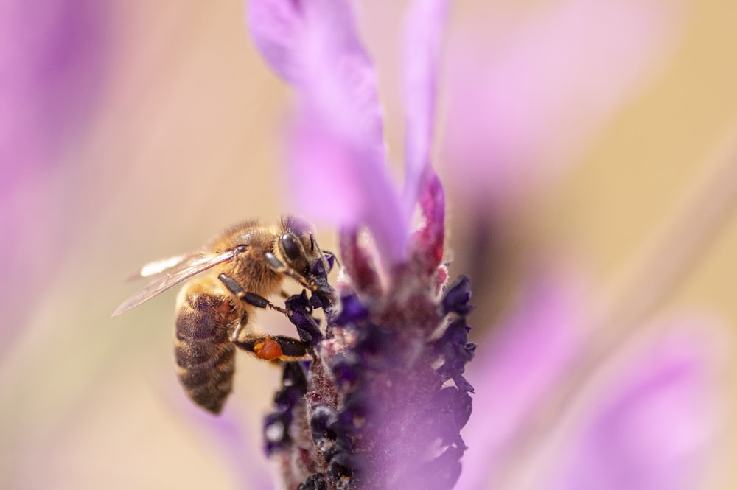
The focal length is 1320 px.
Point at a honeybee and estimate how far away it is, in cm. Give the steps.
Pixel: (231, 301)
Edge pixels: (177, 374), (291, 217)
Size in pixels = √((291 − 177)² + (374 − 217)²) = 194 px
Actual size ≈ 1.1 cm
Depth = focal length × actual size / size in pixels = 1320 × 1.1 / 194 = 7.5 cm
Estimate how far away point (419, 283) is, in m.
0.054
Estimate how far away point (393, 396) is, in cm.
5.4
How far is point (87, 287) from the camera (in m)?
0.096
